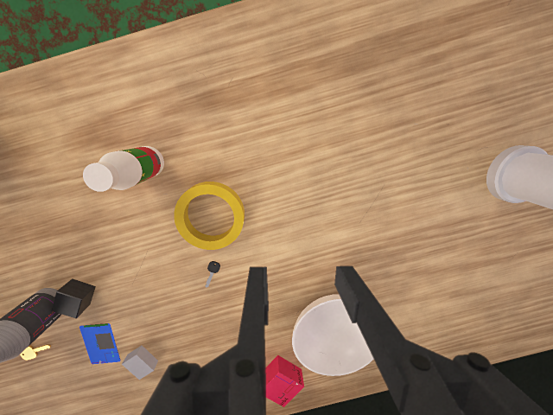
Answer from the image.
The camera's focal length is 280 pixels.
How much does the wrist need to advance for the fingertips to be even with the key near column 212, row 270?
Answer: ~0.316 metres
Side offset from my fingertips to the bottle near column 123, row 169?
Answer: 0.170 metres to the left
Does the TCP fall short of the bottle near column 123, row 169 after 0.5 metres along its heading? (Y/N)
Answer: N
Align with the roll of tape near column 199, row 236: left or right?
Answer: Left
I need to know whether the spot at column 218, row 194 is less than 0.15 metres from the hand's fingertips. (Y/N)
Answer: N
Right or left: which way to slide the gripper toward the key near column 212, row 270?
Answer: Left
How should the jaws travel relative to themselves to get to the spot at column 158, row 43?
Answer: 0.151 metres to the left, then 0.162 metres up, then 0.326 metres forward
